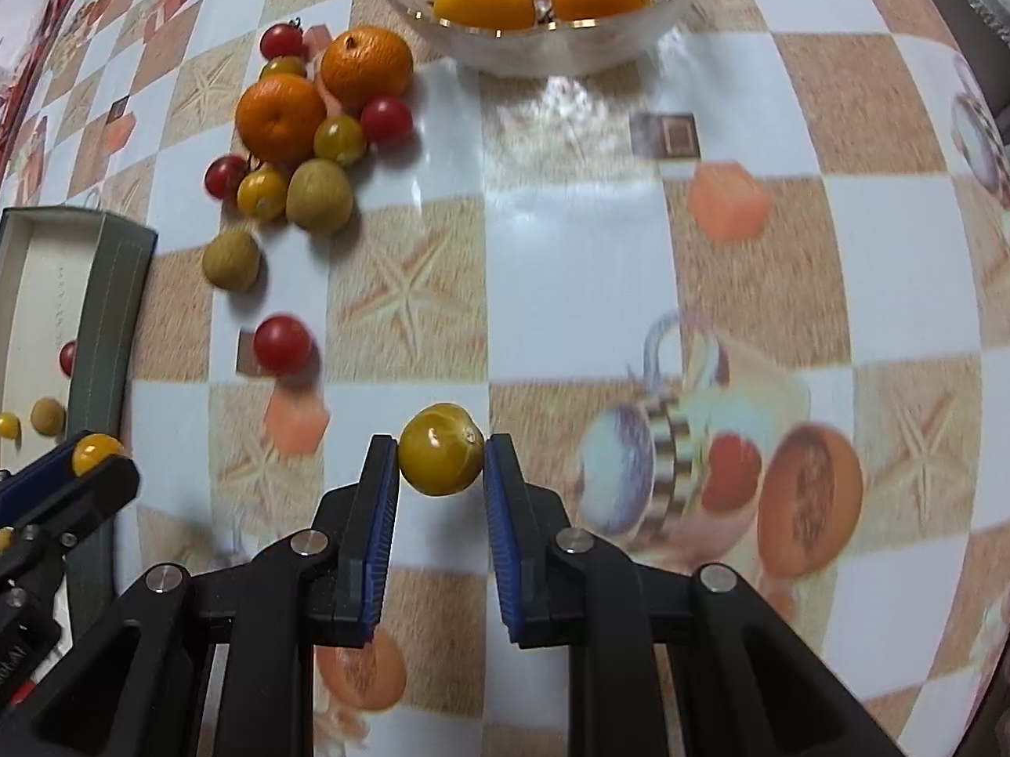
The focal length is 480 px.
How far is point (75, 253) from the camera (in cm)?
25.2
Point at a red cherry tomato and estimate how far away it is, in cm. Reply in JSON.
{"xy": [282, 344], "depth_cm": 16.7}
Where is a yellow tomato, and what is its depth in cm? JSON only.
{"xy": [443, 443], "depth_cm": 11.5}
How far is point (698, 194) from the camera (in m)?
0.141
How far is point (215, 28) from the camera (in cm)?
23.9
